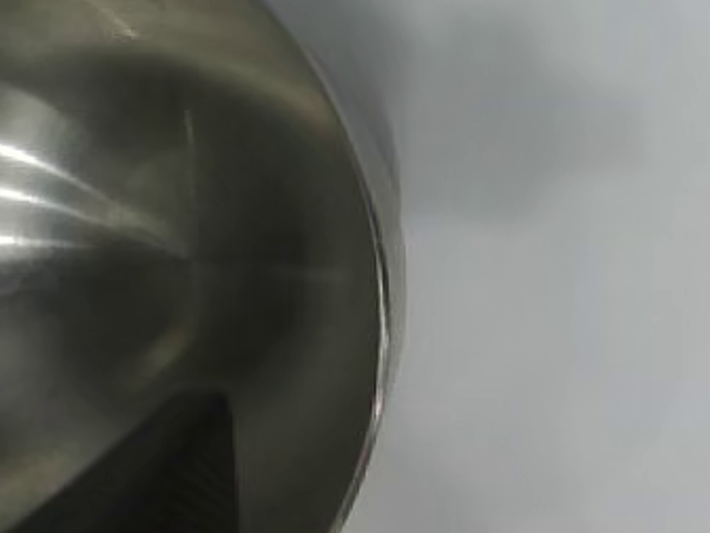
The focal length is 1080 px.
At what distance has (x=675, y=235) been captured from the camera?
12.39 inches

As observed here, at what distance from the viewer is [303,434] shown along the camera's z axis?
336 millimetres

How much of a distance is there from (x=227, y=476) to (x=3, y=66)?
0.25 metres

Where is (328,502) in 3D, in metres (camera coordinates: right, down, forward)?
(-0.006, 0.061, 0.289)

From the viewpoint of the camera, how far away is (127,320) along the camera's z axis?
365mm

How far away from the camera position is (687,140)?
0.31 m

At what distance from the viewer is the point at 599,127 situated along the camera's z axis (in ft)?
1.05

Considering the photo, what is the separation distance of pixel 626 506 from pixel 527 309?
0.07 m

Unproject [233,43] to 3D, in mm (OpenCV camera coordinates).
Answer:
(-37, -68, 334)

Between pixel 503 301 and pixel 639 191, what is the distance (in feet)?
0.17

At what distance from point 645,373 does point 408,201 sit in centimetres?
9.0

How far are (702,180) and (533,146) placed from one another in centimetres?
5.2

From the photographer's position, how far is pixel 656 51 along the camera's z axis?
1.034ft

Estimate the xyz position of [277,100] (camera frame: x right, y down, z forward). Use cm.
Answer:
(-2.4, -5.2, 34.0)

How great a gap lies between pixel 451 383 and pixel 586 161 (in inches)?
3.17

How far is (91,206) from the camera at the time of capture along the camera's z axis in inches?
14.36

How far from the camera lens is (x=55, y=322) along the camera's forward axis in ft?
1.21

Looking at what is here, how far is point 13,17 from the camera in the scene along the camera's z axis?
1.062 feet
